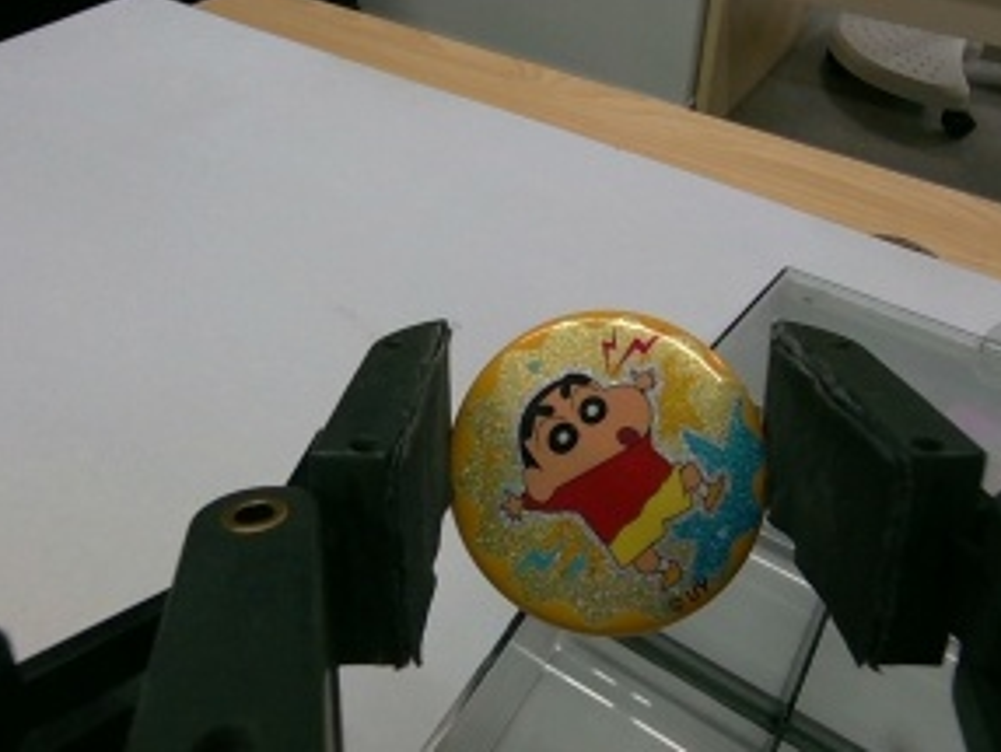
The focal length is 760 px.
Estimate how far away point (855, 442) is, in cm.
7.4
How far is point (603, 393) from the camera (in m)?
0.092
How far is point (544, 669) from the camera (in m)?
0.202
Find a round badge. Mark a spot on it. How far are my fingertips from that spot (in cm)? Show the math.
Where the fingertips would meet: pixel (600, 390), depth ~ 11.2 cm
Round badge: pixel (607, 456), depth ~ 9.0 cm
Forward = object depth - fingertip depth = 9.0 - 11.2 = -2.2 cm
Right of the fingertips ~ -0.1 cm
Down from the fingertips ~ 0.6 cm
Straight-line distance = sqrt(forward**2 + right**2 + down**2) = sqrt((-2.2)**2 + (-0.1)**2 + 0.6**2) = 2.3 cm
